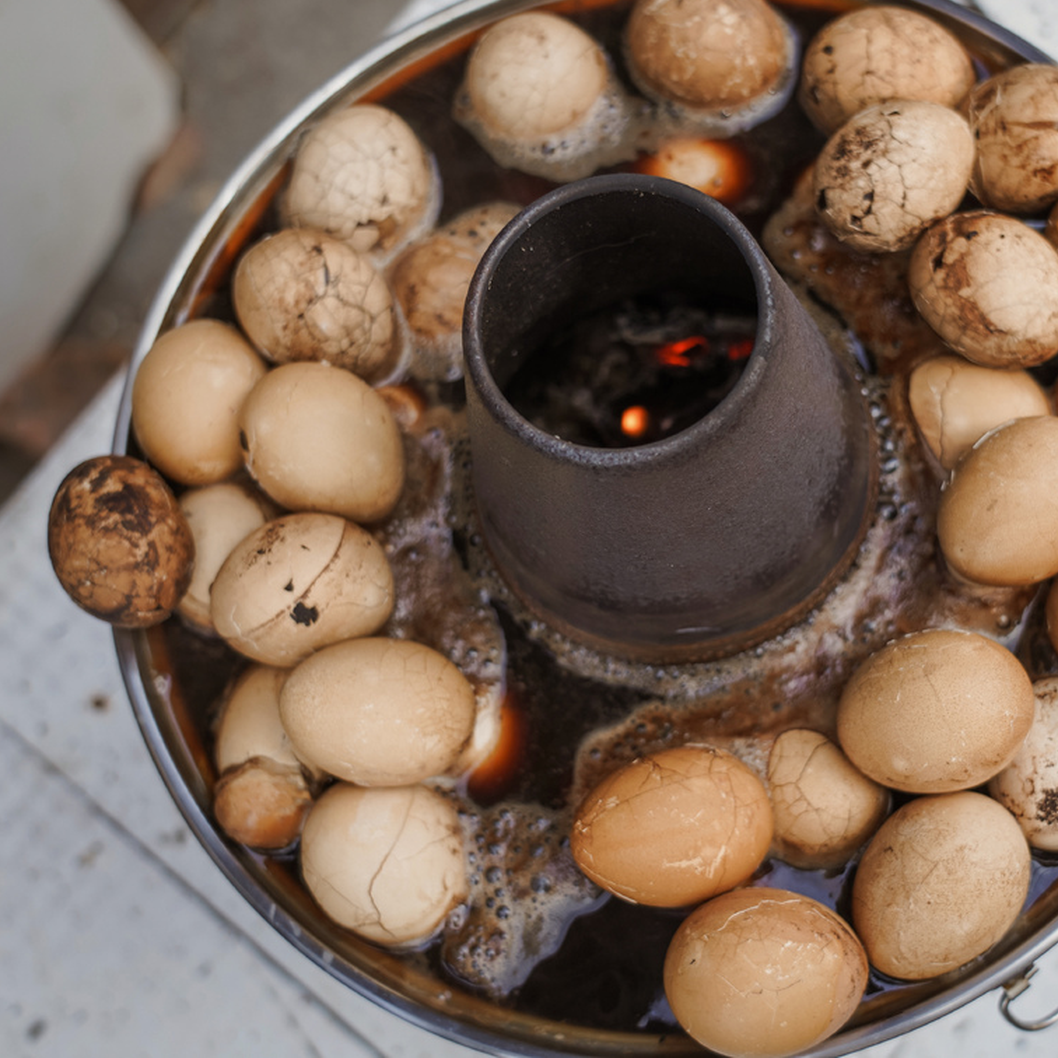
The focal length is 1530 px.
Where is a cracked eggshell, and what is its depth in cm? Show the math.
Position in the image: (675, 827)
Edge pixels: (571, 851), (769, 805)
Apparent span = √((769 − 571)² + (851 − 805)²) = 203 px
Real span ≈ 5.5 cm
Depth = focal length × real span ÷ apparent span = 1530 × 5.5 ÷ 203 = 41.5 cm
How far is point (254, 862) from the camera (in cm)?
44.8
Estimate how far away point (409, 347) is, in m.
0.485
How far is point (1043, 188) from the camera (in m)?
0.460
